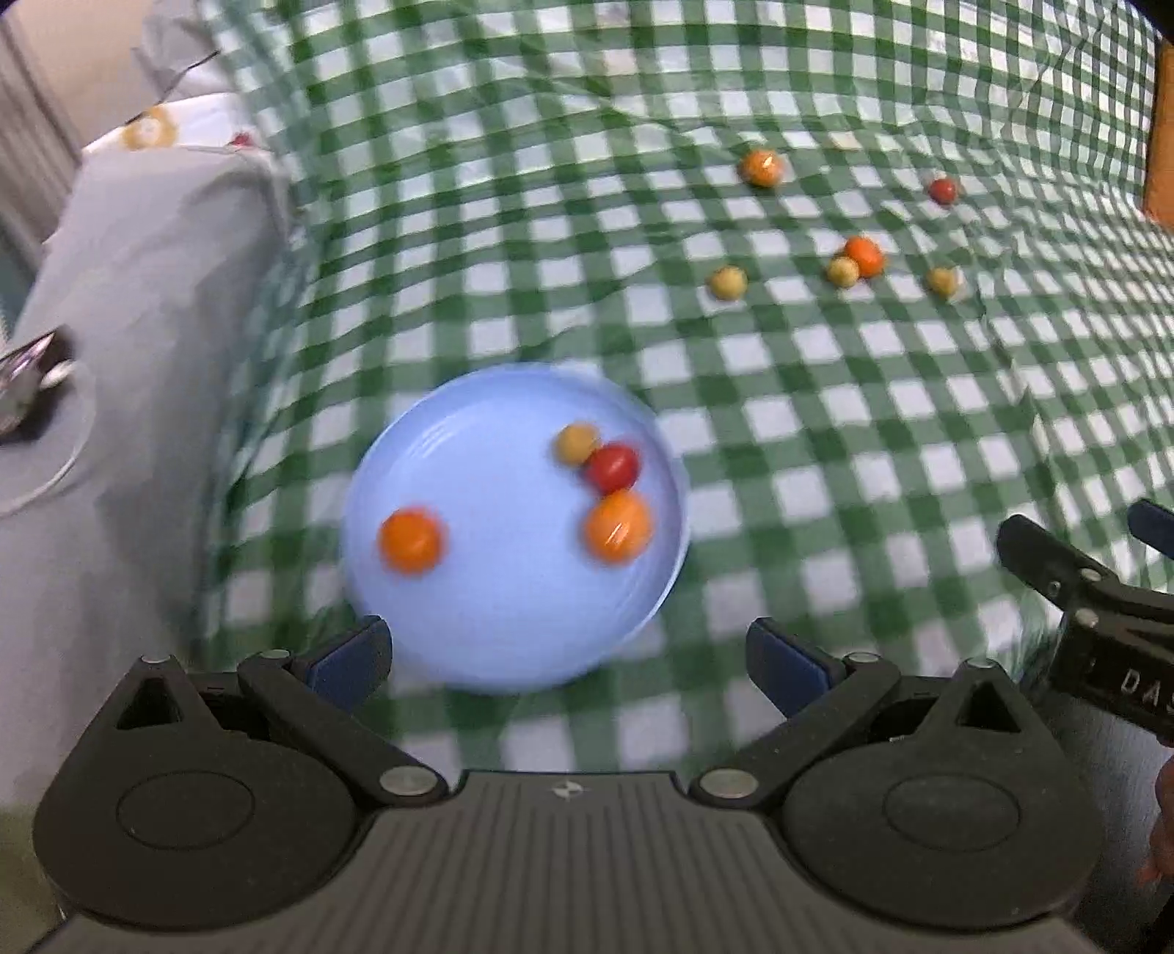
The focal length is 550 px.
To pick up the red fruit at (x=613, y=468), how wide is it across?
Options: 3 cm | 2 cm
3 cm
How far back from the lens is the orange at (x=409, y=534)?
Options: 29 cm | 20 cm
29 cm
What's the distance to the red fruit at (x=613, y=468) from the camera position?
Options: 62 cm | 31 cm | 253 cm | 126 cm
31 cm
